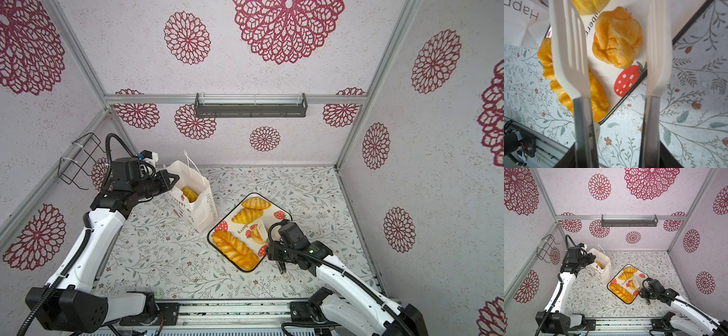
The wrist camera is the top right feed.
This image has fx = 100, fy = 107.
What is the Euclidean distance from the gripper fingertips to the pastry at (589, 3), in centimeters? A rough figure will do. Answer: Around 21 cm, I'd say.
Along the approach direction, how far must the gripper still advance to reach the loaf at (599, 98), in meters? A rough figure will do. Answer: Still 0.08 m.
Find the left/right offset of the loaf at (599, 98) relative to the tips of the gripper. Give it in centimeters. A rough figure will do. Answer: Roughly 3 cm left.
